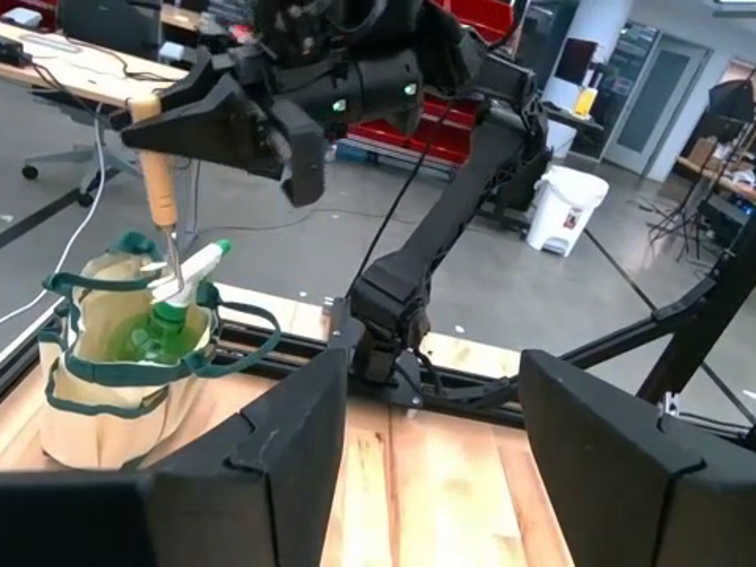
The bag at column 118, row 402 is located 36 centimetres from the end effector's fingertips.
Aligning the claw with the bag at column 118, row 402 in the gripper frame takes 22 centimetres to the left and 16 centimetres down.
